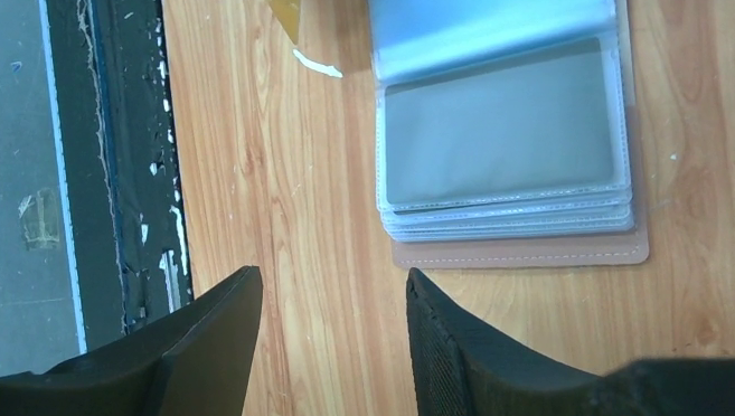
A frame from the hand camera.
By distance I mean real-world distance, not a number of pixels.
distance between the spot at x=733, y=279 and the spot at x=648, y=215 - 3.4 cm
sensor-to-spot at x=563, y=2 distance - 18.1 cm
est. distance the spot at x=197, y=68 to the spot at x=455, y=330 - 25.1 cm
the spot at x=197, y=68 camera distance - 28.7 cm
additional distance the spot at x=154, y=194 beyond the spot at x=389, y=93 - 10.0 cm
shallower of the spot at x=733, y=279 and the spot at x=455, y=330 - the spot at x=455, y=330
3D distance between the spot at x=154, y=194 and the spot at x=563, y=2 - 25.8 cm
